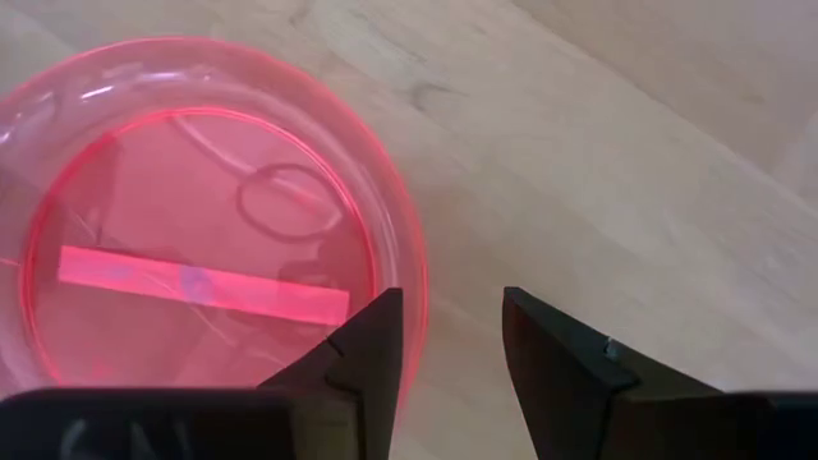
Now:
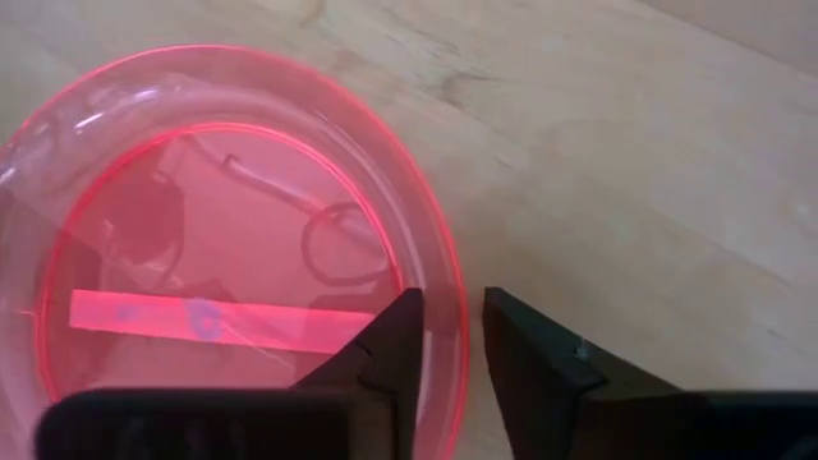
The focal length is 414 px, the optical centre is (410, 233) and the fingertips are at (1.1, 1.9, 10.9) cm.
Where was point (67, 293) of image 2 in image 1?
[55, 249]
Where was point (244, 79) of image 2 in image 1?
[241, 74]
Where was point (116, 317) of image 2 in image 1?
[105, 274]
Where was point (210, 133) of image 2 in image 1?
[199, 114]
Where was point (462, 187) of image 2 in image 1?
[420, 178]
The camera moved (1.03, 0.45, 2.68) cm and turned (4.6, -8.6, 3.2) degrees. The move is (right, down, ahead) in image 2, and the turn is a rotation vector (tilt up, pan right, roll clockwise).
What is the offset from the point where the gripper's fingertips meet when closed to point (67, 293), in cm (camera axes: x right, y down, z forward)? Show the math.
Same point in image 1: (55, 249)
Lens distortion: small
Without the rotation = (55, 249) rotated by (-4.6, 8.6, -3.2) degrees = (151, 295)
Shift in x = 151 - 67 = 84 px
Pixels from centre = 151 - 410 = -259 px
Depth = (focal length * move right - pixels from centre * move ahead) / shift = (414 * 1.03 - (-259) * 2.68) / 84 = (426.42 - (-694.12)) / 84 = 1120.54 / 84 = 13.3 cm
Right of the camera: about -11.2 cm
Down from the camera: about 1.9 cm
Offset = (right, down, depth) - fingertips = (-11.2, 1.9, 13.3) - (1.1, 1.9, 10.9) = (-12.3, 0.0, 2.4) cm
Between the fingers? no
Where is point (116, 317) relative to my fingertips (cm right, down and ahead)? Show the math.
Same point in image 1: (105, 274)
Lens distortion: small
Without the rotation = (105, 274) rotated by (-4.6, 8.6, -3.2) degrees = (192, 317)
Shift in x = 192 - 116 = 76 px
Pixels from centre = 192 - 410 = -218 px
Depth = (focal length * move right - pixels from centre * move ahead) / shift = (414 * 1.03 - (-218) * 2.68) / 76 = (426.42 - (-584.24)) / 76 = 1010.66 / 76 = 13.3 cm
Right of the camera = (x - centre x) * depth / focal length = (116 - 410) * 13.3 / 414 = -9.4 cm
Down from the camera = (y - centre y) * depth / focal length = (317 - 233) * 13.3 / 414 = 2.7 cm
Offset = (right, down, depth) - fingertips = (-9.4, 2.7, 13.3) - (1.1, 1.9, 10.9) = (-10.5, 0.8, 2.4) cm
Between the fingers? no
